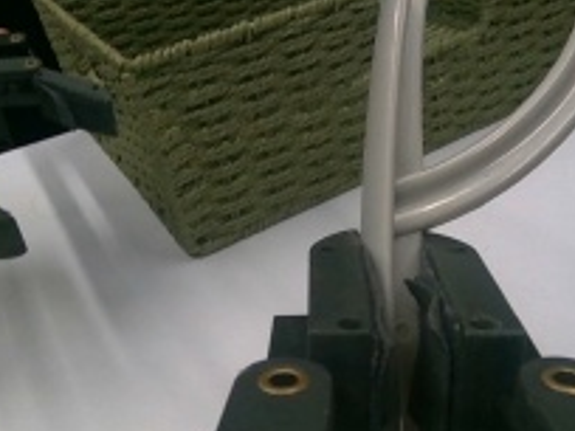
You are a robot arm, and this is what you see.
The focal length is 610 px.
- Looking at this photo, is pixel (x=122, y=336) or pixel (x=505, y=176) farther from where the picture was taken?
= pixel (x=122, y=336)
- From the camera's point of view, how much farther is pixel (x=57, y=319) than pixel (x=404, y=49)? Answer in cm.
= 25.3
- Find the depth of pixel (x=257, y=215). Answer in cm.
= 37.0
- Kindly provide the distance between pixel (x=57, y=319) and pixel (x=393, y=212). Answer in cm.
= 29.6
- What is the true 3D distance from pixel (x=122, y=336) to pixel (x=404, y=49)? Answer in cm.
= 26.8
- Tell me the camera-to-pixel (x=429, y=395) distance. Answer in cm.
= 8.1
